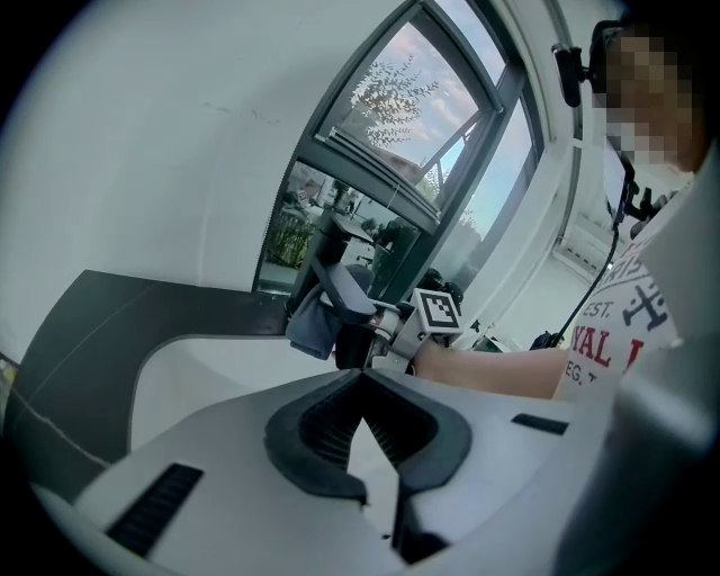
Q: Which is at less depth: pixel (324, 234) or pixel (341, 173)? Answer in JSON.
A: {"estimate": "pixel (324, 234)"}
Q: Estimate the distance between the camera and pixel (363, 155). [metres] Answer in JSON.
A: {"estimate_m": 0.491}
Q: Let me know the depth of pixel (448, 268). [metres] Answer in JSON.
A: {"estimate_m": 1.397}
Q: Work out how far pixel (254, 228) is from the camera's viewpoint. [metres] Answer in JSON.
A: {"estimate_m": 0.244}
